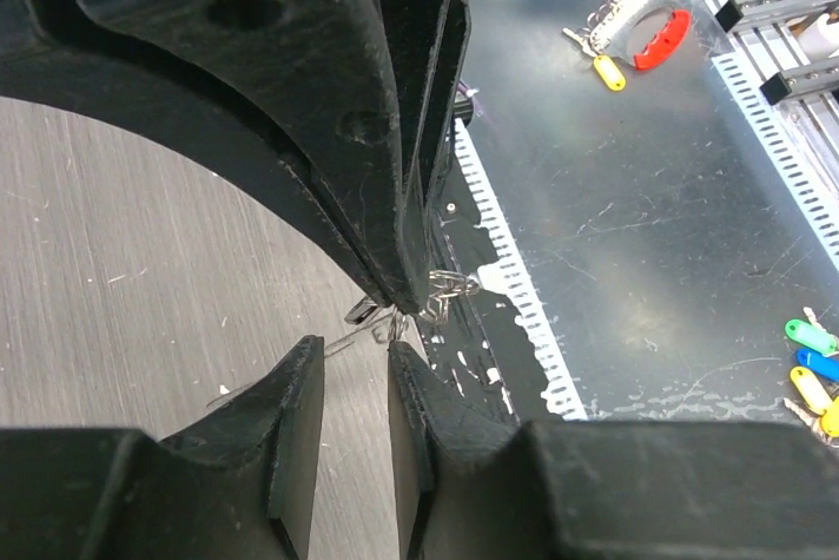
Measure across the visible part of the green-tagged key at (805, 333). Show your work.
Actual span ~ 5.5 cm
Edges: (786, 324), (837, 350)
Span in the image = sqrt((837 - 786)**2 + (350 - 324)**2) = 57 px
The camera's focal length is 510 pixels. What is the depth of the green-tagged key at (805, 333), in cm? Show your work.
Distance = focal length * actual span / span in the image = 510 * 5.5 / 57 = 49.2 cm
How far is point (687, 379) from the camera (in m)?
0.501
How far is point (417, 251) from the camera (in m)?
0.133
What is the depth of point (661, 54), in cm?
61.1
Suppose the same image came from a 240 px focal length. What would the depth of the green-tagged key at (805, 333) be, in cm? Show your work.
Distance = focal length * actual span / span in the image = 240 * 5.5 / 57 = 23.2 cm
